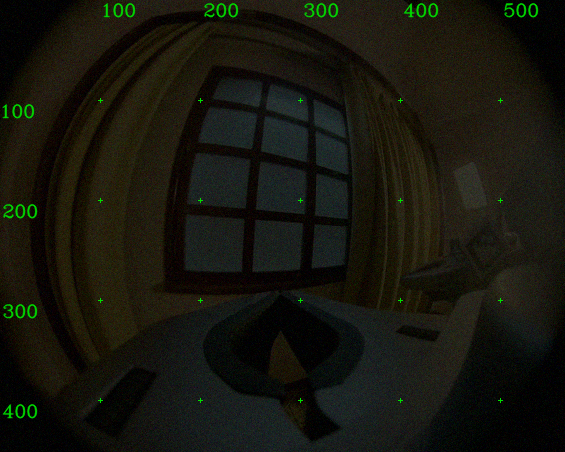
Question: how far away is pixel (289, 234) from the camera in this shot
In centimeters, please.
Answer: Estimated at 57.4 centimeters.

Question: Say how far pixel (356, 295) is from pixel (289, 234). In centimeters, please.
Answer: The distance is about 44.9 centimeters.

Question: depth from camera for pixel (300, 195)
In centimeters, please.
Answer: Close to 59.3 centimeters.

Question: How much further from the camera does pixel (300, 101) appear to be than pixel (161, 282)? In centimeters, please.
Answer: It's 22.3 centimeters deeper.

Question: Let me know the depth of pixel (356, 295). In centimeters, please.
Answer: The camera is 55.2 centimeters from pixel (356, 295).

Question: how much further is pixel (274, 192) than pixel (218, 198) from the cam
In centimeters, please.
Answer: Pixel (274, 192) is 7.4 centimeters farther back.

